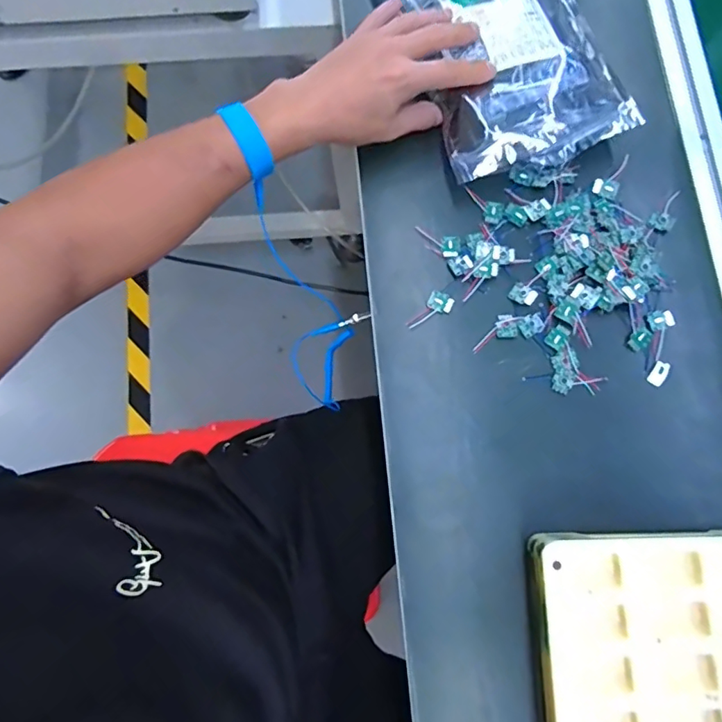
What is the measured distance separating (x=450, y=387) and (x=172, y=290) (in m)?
0.970

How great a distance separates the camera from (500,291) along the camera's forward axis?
428mm

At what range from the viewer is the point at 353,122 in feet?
1.348

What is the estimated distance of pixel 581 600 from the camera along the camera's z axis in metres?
0.333

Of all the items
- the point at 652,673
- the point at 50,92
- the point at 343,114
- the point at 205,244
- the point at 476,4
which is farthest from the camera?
the point at 50,92

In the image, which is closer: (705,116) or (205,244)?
(705,116)

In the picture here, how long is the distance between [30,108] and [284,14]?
3.477ft

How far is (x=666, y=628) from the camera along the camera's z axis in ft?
1.070

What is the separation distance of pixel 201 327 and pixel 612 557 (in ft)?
3.483

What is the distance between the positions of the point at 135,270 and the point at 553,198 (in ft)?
1.147

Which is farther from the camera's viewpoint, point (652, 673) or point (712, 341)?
point (712, 341)

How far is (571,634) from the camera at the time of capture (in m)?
0.330

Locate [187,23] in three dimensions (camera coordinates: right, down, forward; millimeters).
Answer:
(-196, -385, 598)

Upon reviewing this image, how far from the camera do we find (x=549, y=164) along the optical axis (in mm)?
445

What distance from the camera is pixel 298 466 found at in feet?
1.672

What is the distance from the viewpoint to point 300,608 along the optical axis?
455 mm

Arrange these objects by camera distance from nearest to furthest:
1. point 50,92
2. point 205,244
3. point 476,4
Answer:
point 476,4, point 205,244, point 50,92

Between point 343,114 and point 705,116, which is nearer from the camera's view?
point 343,114

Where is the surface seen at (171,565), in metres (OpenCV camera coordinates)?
(-0.123, 0.133, 0.337)

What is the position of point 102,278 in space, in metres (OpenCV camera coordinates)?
(-0.184, -0.058, 0.374)

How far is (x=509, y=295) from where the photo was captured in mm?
427

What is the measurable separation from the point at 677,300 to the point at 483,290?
0.546 feet

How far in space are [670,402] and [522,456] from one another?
0.131 metres
